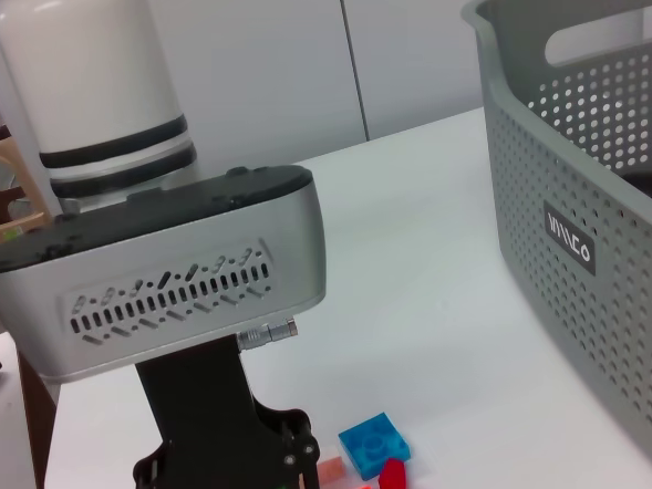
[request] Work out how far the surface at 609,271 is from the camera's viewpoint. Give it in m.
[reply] approximately 0.328 m
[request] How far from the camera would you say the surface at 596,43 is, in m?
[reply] approximately 0.826 m
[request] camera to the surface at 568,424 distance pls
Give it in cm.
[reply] approximately 38.6 cm
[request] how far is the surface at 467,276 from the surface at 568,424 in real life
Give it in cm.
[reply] approximately 16.0 cm
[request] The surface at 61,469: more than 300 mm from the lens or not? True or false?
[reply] true
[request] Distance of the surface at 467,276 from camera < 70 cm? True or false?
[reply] true
